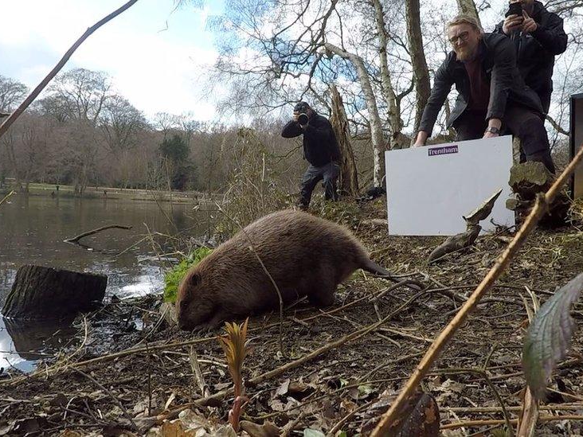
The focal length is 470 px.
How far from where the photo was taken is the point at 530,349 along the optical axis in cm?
52

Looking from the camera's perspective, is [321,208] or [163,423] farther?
[321,208]

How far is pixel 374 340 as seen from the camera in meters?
2.59

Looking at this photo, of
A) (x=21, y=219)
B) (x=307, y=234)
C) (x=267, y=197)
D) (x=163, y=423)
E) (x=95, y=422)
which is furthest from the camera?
(x=21, y=219)

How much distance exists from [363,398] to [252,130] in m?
6.97

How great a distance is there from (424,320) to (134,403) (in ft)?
5.69

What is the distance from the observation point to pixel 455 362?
6.58 feet

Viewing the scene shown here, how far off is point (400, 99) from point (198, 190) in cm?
1347

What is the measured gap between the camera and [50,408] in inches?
74.8

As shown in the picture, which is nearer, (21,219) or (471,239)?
(471,239)

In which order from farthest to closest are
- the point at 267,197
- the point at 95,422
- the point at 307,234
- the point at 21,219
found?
the point at 21,219 → the point at 267,197 → the point at 307,234 → the point at 95,422

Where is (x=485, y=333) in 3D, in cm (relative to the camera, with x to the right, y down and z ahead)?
(101, 60, 243)

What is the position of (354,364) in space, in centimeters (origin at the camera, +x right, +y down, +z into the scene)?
(30, 68, 220)

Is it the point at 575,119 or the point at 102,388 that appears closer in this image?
the point at 102,388

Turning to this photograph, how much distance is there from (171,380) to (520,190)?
347cm

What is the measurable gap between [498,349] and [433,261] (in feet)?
8.61

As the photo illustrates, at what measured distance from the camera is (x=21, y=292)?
636cm

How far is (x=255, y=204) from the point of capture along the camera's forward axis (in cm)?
794

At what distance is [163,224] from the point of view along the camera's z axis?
15943 millimetres

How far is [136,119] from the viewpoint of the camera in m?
24.4

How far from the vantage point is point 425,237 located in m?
5.92

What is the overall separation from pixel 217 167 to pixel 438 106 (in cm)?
507

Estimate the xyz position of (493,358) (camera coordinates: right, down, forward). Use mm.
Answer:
(861, 598, 1998)
